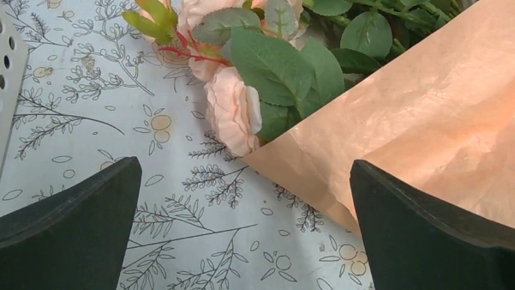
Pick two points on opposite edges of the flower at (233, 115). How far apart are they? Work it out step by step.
Actual size ≈ 5.0 cm
Endpoints: (229, 67), (238, 156)
Apparent size = √((238 − 229)² + (156 − 67)²) = 89 px
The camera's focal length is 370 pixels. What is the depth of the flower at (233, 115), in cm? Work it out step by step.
Distance from the camera = focal length × actual size / apparent size = 370 × 5.0 / 89 = 20.8 cm
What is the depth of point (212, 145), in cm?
23.3
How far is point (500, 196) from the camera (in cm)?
16.8
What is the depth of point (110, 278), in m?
0.12
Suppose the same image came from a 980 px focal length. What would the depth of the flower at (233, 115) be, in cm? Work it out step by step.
Distance from the camera = focal length × actual size / apparent size = 980 × 5.0 / 89 = 55.1 cm
